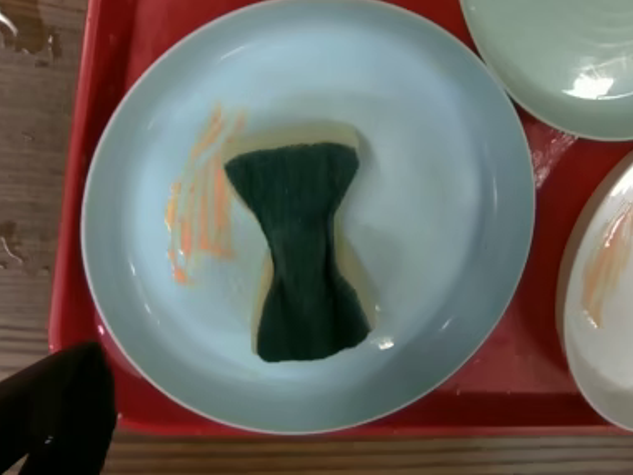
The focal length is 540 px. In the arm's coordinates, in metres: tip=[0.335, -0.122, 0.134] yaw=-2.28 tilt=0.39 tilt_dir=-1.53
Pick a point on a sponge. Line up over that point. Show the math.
Sponge: at (289, 168)
Where the gripper would land: (290, 211)
Offset right in the picture ~ 0.001 m
Offset up in the picture ~ 0.016 m
Picture right, in the arm's axes = (cos(yaw), sin(yaw)) = (cos(-2.28), sin(-2.28)) = (-0.651, -0.759)
Picture up, in the arm's axes = (-sin(yaw), cos(yaw)) = (0.759, -0.651)
Move = offset right * picture right + offset up * picture up = 0.001 * (-0.651, -0.759) + 0.016 * (0.759, -0.651) = (0.011, -0.011) m
Target = tip + move = (0.335, -0.122) + (0.011, -0.011) = (0.346, -0.133) m
Length of the move = sqrt(0.011**2 + (-0.011)**2) = 0.016 m
Lined up already (within 0.02 m)? 0.016 < 0.02, so yes
